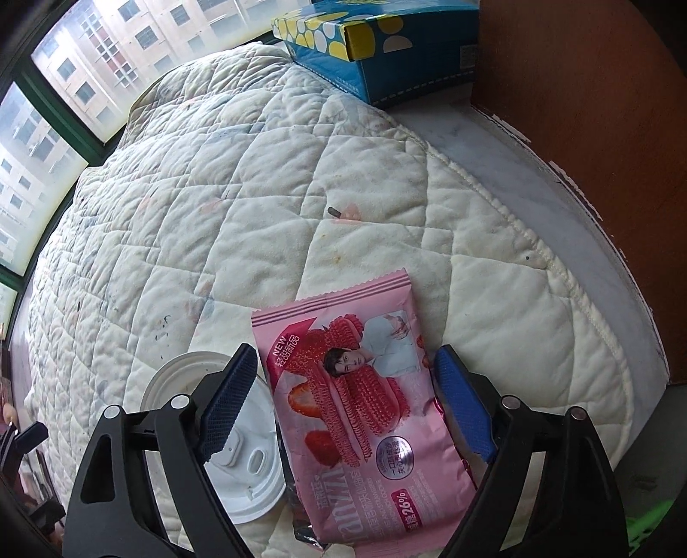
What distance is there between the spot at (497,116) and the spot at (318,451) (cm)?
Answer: 25.2 centimeters
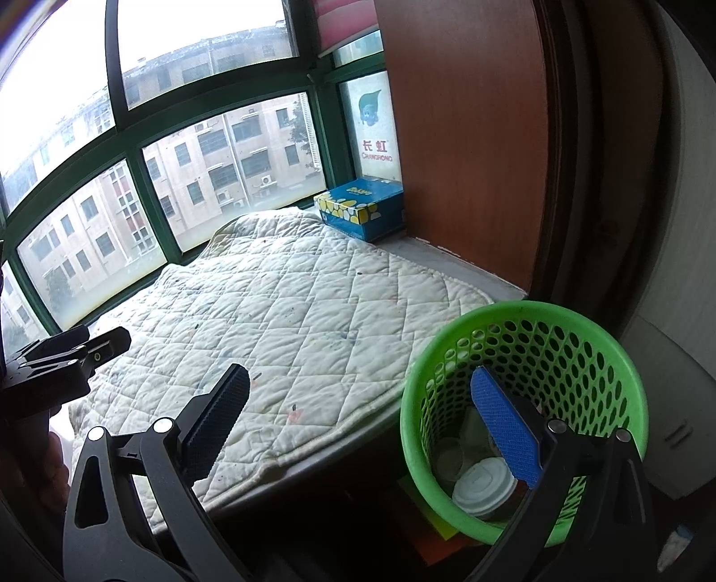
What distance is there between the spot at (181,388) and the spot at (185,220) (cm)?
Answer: 59.0 centimeters
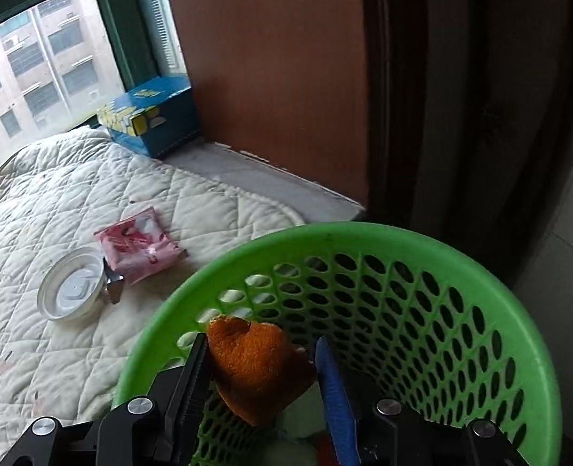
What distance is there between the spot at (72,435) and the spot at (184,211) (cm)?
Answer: 31.9 centimeters
